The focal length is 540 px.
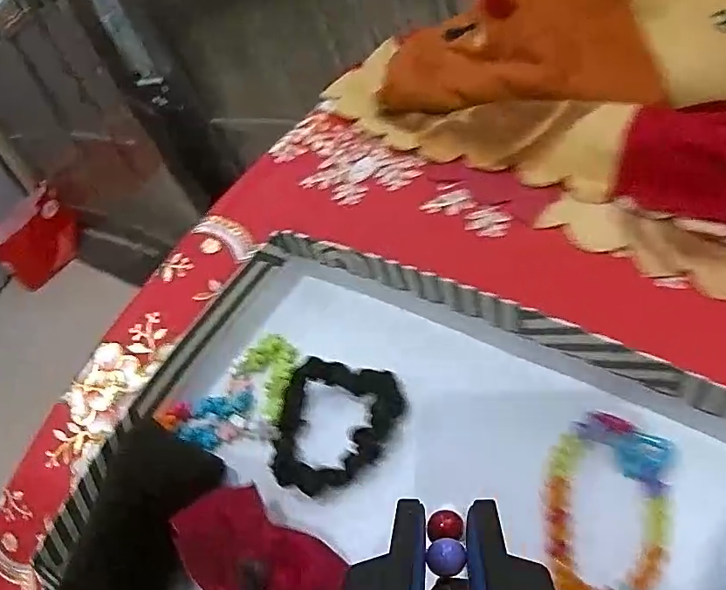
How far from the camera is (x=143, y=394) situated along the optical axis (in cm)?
25.4

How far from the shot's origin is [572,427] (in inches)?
8.13

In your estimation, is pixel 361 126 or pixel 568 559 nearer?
pixel 568 559

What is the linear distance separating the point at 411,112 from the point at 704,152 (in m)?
0.214

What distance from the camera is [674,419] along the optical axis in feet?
0.626

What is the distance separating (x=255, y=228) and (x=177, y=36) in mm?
768

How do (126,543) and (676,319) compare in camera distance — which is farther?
(676,319)

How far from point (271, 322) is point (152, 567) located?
0.487 ft

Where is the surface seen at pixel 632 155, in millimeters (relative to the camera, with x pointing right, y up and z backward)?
(148, 84, -271)

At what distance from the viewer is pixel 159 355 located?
0.320 m

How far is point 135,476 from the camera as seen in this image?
214 mm

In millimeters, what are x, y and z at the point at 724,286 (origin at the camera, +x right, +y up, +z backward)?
(179, 10, -227)

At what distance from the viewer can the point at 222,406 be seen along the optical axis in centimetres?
25.8

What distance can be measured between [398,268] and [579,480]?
124 millimetres

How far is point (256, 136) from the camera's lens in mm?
1037

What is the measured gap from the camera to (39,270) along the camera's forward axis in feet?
6.896

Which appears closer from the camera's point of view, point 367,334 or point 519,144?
point 367,334

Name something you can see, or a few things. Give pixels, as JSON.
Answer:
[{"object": "multicoloured bead strand", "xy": [447, 554]}]
